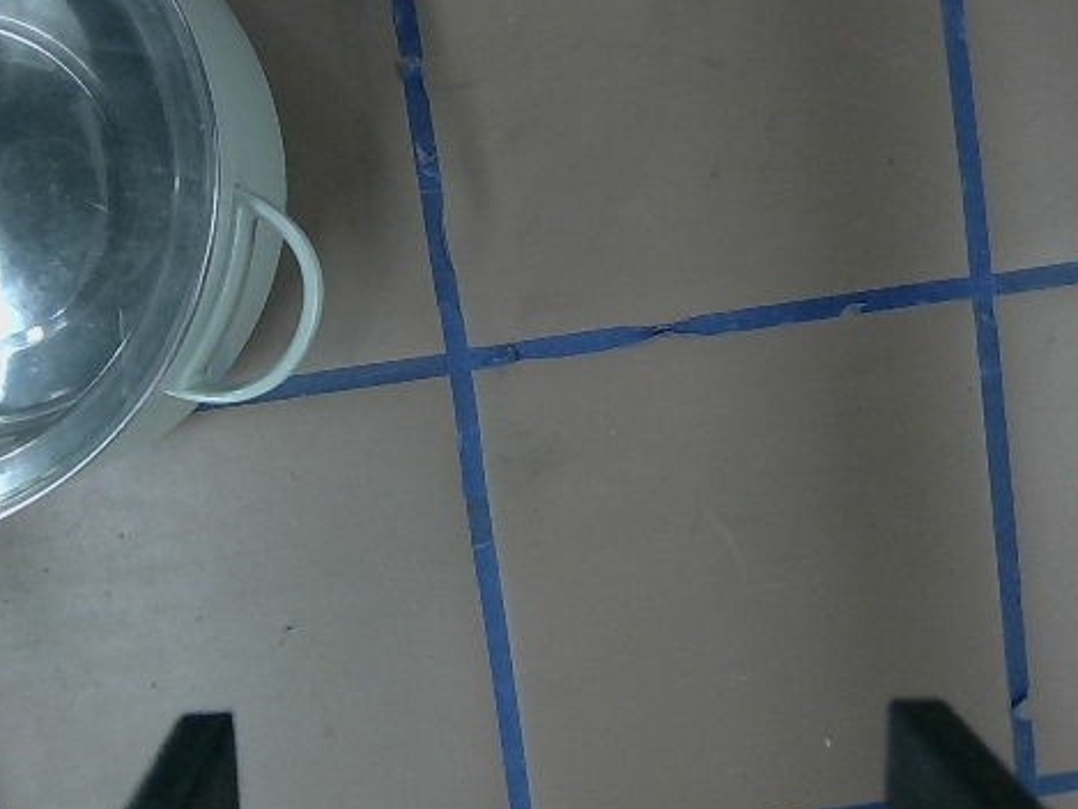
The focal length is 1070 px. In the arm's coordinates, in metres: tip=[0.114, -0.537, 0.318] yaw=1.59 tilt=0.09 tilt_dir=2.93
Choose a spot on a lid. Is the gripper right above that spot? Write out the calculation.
Lid: pixel (12, 251)
Going straight down, the gripper lands at: (492, 452)
Gap right in the picture ≈ -0.190 m
Gap up in the picture ≈ 0.091 m
Picture right, in the arm's axes = (cos(yaw), sin(yaw)) = (cos(1.59), sin(1.59)) = (-0.019, 1.000)
Picture up, in the arm's axes = (-sin(yaw), cos(yaw)) = (-1.000, -0.019)
Move = gap right × picture right + gap up × picture up = -0.190 × (-0.019, 1.000) + 0.091 × (-1.000, -0.019) = (-0.087, -0.192) m
New position = tip + move = (0.114, -0.537) + (-0.087, -0.192) = (0.027, -0.729) m
Length of the move = √((-0.087)² + (-0.192)²) = 0.211 m
Lined up (within 0.02 m)? 0.211 ≥ 0.02, so no
